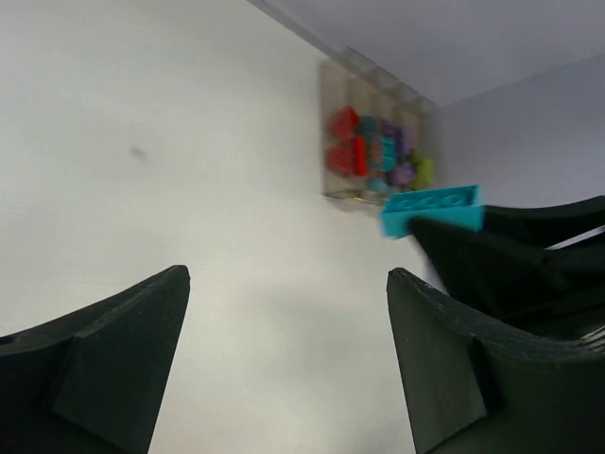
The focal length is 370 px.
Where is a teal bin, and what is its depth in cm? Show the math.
Position in the image: (455, 205)
Edge pixels: (381, 216), (483, 207)
Apparent size = √((483 − 381)² + (216 − 207)²) = 102 px
Actual size ≈ 6.4 cm
Depth = focal length × actual size / apparent size = 370 × 6.4 / 102 = 23.2 cm
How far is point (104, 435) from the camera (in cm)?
8.7
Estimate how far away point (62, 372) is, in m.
0.072
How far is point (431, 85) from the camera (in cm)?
77.8
